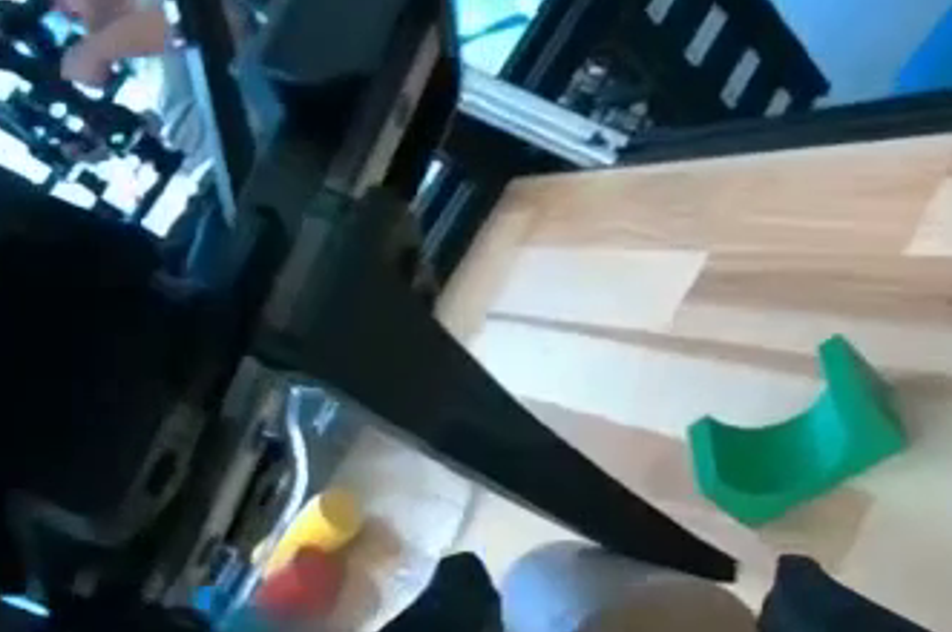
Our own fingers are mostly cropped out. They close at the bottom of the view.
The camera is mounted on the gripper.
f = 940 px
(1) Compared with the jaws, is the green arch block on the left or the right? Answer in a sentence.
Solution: For the green arch block, it's right.
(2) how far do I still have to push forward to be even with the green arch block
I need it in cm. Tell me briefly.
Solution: Roughly 18.8 centimeters.
